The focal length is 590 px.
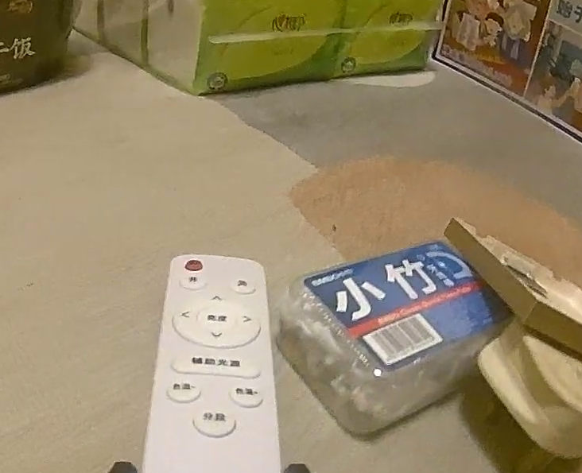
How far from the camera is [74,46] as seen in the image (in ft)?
1.558

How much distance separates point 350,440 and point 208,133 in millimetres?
226

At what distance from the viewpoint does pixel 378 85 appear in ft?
1.600

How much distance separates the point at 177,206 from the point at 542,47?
40.1 centimetres

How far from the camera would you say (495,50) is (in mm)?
544

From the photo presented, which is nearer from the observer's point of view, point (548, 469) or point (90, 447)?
point (90, 447)

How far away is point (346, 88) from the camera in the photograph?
46.8cm

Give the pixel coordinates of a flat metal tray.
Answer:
(555, 306)

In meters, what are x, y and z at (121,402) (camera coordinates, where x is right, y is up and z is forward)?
(-0.056, -0.054, 0.184)

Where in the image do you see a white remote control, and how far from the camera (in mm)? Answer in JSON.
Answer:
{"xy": [209, 417], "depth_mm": 158}

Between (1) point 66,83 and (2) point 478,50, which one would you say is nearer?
(1) point 66,83

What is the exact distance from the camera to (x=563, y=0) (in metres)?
0.470

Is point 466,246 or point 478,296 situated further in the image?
point 466,246

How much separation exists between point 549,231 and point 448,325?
0.584 ft

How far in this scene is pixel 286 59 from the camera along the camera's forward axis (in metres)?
0.432

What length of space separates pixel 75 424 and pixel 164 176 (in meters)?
0.165

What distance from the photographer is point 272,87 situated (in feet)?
1.441

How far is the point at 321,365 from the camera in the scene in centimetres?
19.8

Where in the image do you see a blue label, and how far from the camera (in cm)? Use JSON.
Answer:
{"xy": [388, 338], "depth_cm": 18.9}

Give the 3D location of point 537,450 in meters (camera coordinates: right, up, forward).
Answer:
(0.087, -0.070, 0.183)
